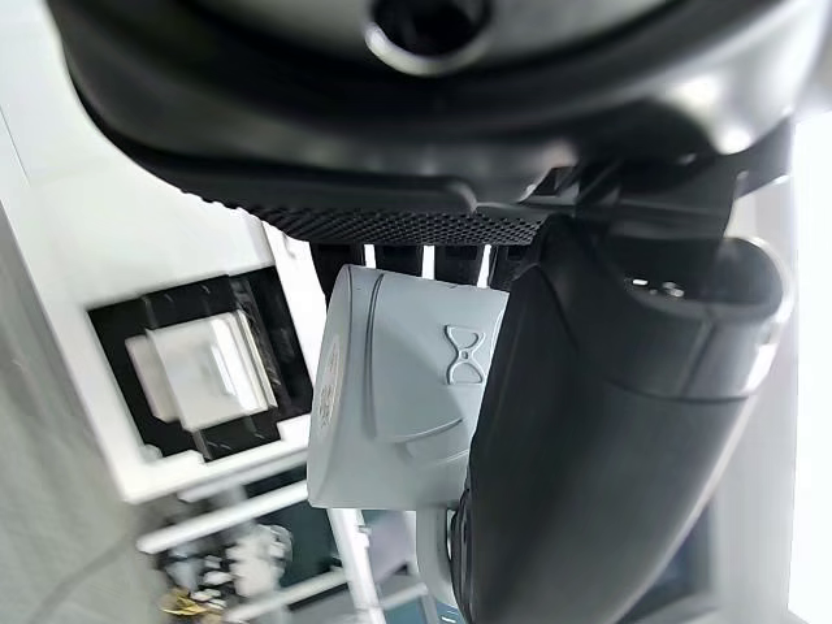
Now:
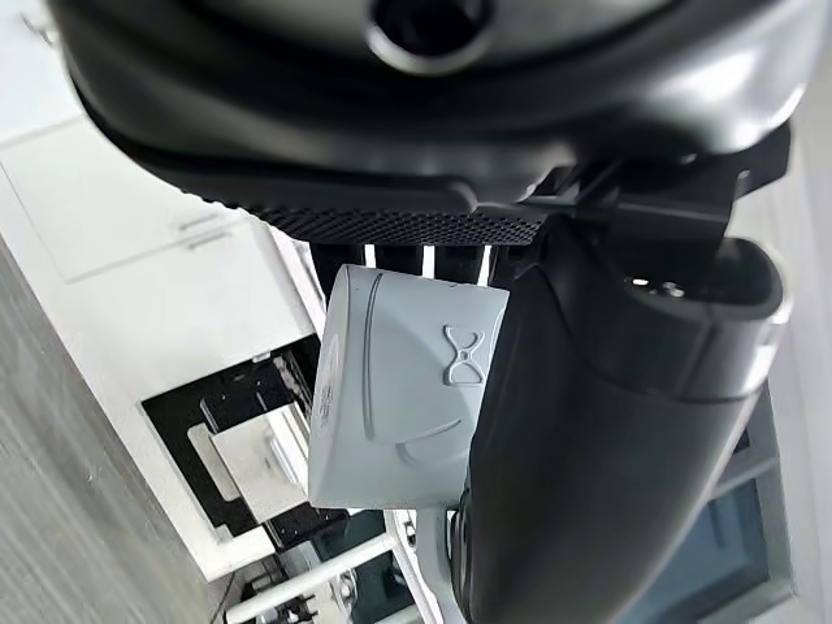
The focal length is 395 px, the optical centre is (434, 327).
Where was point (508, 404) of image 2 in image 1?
on the gripper
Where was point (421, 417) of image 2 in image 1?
moved
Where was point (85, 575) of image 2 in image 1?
out of view
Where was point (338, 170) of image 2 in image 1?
on the gripper
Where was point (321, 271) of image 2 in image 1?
on the gripper
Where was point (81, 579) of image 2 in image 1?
out of view
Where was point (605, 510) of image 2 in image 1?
on the gripper
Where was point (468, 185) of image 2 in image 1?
on the gripper
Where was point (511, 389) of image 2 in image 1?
on the gripper
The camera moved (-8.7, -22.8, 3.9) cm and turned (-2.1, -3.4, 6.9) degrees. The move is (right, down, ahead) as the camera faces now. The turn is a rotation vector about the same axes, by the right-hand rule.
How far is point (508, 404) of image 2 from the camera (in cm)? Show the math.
In image 1: it moves with the camera, so can't triangulate
Depth by eye ≈ 7.0 cm
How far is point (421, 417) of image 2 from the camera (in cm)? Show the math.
In image 1: it moved, so can't triangulate
Depth by eye ≈ 9.6 cm
